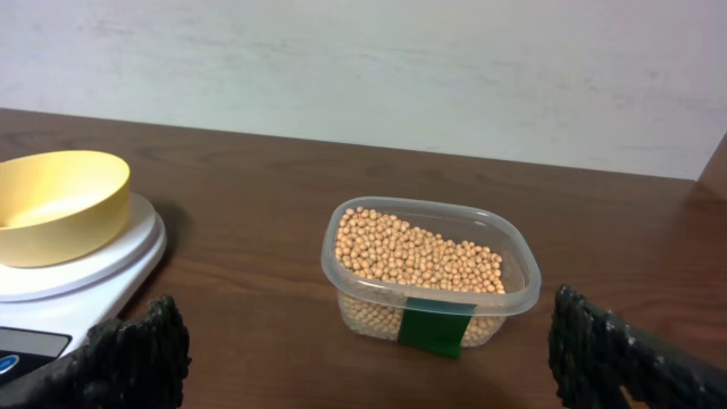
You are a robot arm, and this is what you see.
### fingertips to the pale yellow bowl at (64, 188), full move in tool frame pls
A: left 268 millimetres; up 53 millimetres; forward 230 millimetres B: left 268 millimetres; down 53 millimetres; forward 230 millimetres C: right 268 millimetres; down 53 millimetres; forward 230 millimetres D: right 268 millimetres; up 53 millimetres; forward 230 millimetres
B

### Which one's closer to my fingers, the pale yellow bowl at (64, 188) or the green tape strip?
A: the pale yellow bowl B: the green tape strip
B

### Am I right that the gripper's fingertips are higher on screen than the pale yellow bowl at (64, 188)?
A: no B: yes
A

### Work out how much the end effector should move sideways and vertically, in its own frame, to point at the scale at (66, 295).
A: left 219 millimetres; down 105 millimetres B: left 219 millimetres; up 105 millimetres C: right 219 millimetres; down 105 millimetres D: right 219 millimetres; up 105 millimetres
A

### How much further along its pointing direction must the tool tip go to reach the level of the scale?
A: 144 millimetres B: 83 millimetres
A

